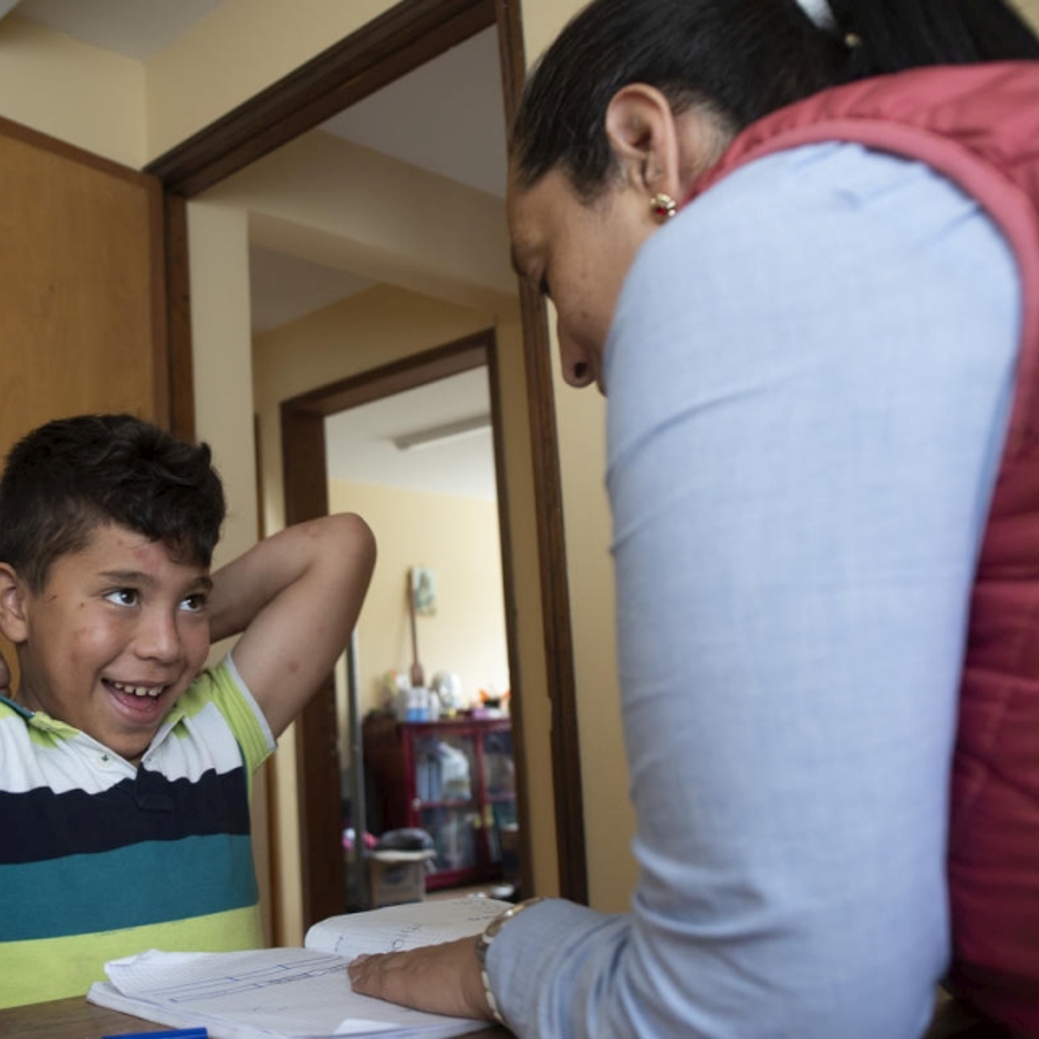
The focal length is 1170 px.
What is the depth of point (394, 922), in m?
0.92
